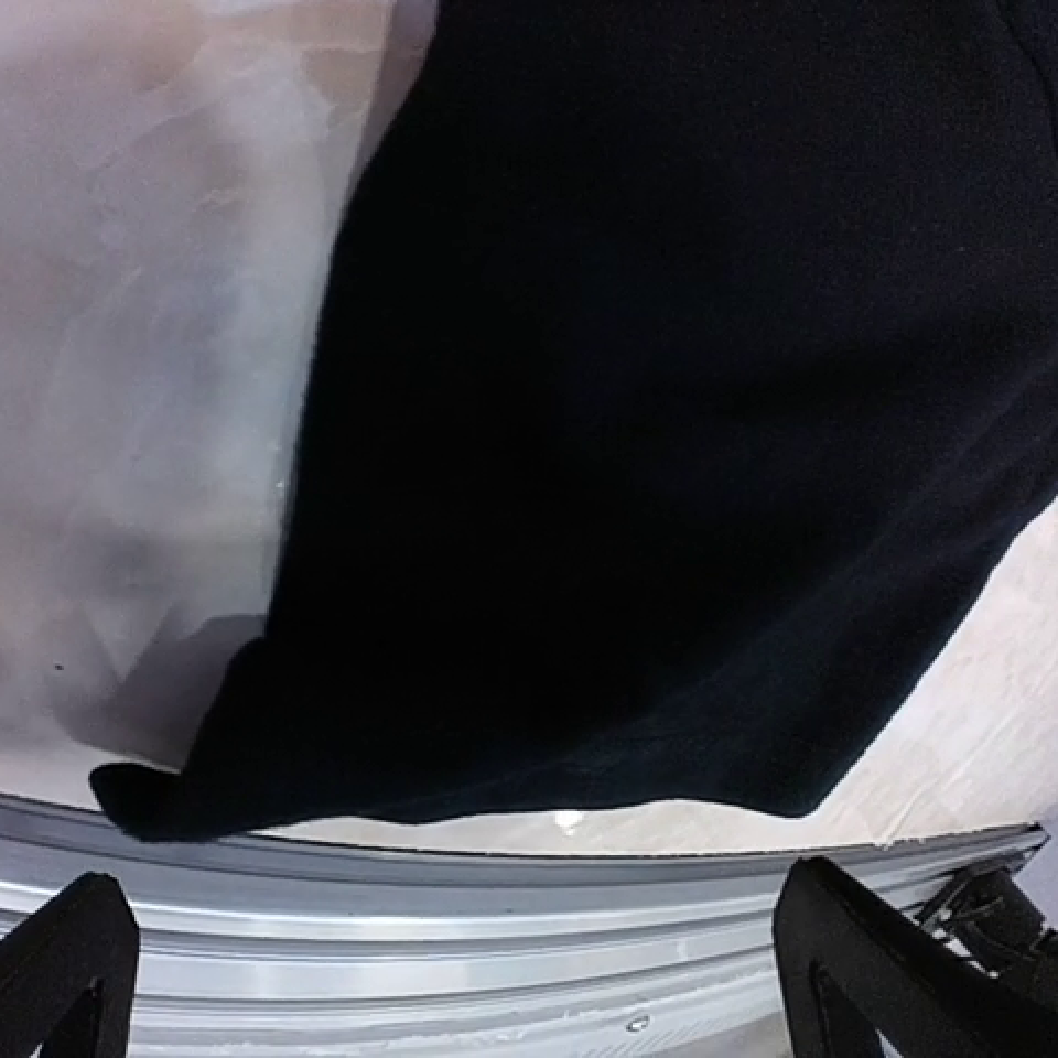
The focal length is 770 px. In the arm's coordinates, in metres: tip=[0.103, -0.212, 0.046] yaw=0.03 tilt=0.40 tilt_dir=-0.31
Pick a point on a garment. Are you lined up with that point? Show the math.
Garment: at (732, 309)
Going straight down, the gripper lands at: (378, 785)
Gap right in the picture: about 0.060 m
Gap up in the picture: about 0.064 m
Picture right, in the arm's axes = (cos(yaw), sin(yaw)) = (cos(0.03), sin(0.03)) = (1.000, 0.030)
Picture up, in the arm's axes = (-sin(yaw), cos(yaw)) = (-0.030, 1.000)
Move = gap right * picture right + gap up * picture up = 0.060 * (1.000, 0.030) + 0.064 * (-0.030, 1.000) = (0.058, 0.066) m
New position = tip + move = (0.103, -0.212) + (0.058, 0.066) = (0.161, -0.146) m
Distance to move = sqrt(0.058^2 + 0.066^2) = 0.088 m
Lined up (within 0.02 m)? 0.088 >= 0.02, so no
